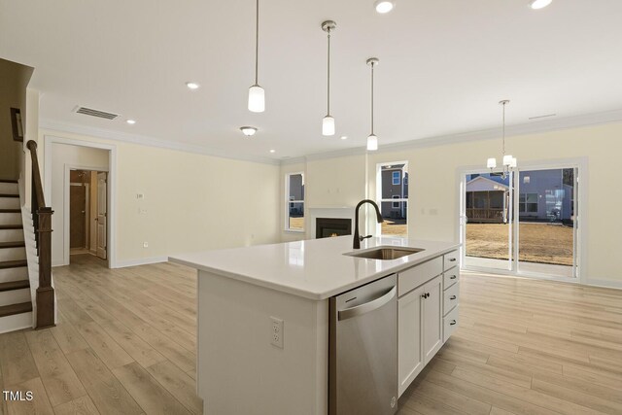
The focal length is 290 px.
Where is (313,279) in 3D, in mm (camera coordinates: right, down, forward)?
(11, 328, 1326)

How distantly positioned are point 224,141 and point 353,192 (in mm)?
3316

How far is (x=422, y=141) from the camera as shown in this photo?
20.7 ft

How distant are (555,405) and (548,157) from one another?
179 inches

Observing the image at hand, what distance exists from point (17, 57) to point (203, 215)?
4.56m

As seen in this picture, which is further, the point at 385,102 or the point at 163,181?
the point at 163,181

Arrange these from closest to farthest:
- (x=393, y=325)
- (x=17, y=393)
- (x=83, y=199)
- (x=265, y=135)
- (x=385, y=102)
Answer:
1. (x=393, y=325)
2. (x=17, y=393)
3. (x=385, y=102)
4. (x=265, y=135)
5. (x=83, y=199)

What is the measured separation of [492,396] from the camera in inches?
75.8

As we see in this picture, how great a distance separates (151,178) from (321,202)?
4.15 metres

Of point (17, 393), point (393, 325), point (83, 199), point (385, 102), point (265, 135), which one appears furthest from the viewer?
point (83, 199)

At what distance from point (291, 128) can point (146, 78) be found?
8.73 ft

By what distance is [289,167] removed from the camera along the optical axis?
8914 mm

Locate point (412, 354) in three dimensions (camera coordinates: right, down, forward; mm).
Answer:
(656, 948, 1877)

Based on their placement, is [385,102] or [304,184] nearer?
[385,102]

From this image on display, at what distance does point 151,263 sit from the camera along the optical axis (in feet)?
20.0

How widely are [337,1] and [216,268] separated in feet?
6.66

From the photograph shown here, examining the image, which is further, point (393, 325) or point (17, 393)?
point (17, 393)

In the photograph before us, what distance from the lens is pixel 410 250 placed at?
7.94ft

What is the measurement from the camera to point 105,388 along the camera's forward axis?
1967 millimetres

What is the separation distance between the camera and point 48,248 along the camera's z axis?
3008 millimetres

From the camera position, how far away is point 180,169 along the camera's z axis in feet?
21.9

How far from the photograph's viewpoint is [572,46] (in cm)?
266

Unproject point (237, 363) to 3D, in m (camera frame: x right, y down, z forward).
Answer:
(-0.38, 0.80, 1.49)
